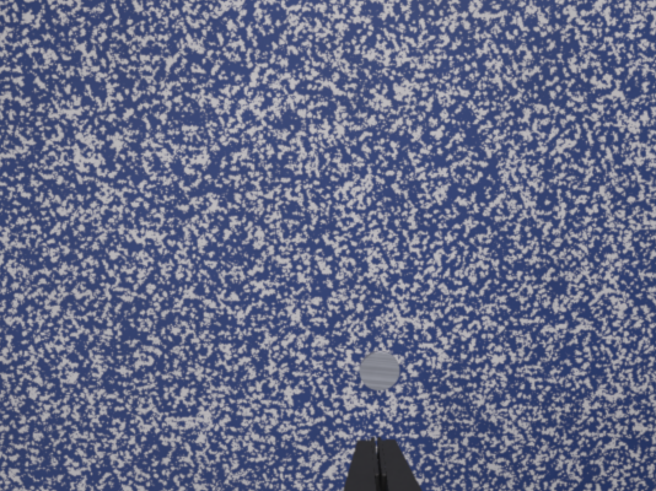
the coin near [378, 370] z distance from camera (centimetres) ... 24.0
point [290, 151] z distance from camera (centimetres) ... 22.5
point [515, 74] z distance from camera (centimetres) ... 22.0
point [31, 77] z distance from camera (centimetres) ... 22.0
